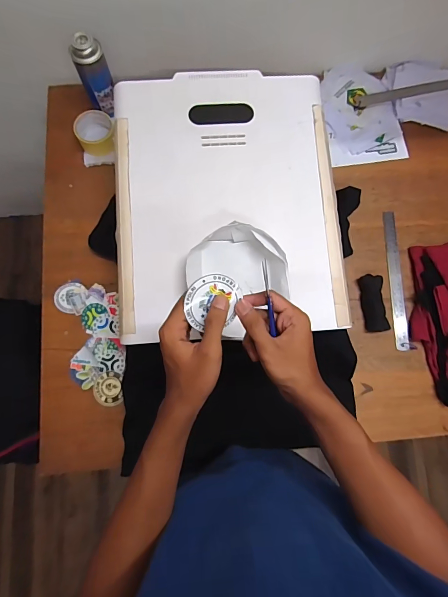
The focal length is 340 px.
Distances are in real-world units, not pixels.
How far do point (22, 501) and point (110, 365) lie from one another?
43.24 inches

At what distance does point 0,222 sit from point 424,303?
1.78 meters

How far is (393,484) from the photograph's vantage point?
35.8cm

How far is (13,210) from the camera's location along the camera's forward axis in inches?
74.02

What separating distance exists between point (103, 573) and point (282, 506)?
0.20 meters

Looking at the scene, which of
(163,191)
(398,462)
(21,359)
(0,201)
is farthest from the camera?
(0,201)

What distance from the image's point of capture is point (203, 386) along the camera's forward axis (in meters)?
0.37

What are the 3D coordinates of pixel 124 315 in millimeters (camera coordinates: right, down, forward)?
(-171, 29, 586)

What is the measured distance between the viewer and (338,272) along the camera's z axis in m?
0.61

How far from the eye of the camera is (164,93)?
2.131ft

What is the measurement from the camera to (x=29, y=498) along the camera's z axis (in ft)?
4.50

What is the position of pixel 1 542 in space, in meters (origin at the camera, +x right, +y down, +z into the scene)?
(-0.865, 0.951, 1.324)

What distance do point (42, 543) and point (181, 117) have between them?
159.7 centimetres

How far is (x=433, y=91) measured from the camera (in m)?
0.85

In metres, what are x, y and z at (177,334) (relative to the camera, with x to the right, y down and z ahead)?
(-0.051, 0.039, 0.372)

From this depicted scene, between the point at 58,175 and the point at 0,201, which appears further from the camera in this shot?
the point at 0,201

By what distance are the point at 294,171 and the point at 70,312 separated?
0.54 m

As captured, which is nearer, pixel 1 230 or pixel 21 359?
pixel 21 359

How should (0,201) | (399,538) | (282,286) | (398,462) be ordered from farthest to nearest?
(0,201), (398,462), (282,286), (399,538)

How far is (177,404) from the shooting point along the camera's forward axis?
0.37 metres

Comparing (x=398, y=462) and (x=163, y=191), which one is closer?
(x=163, y=191)

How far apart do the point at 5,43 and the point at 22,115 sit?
0.31 meters

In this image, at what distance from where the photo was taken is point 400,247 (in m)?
0.79
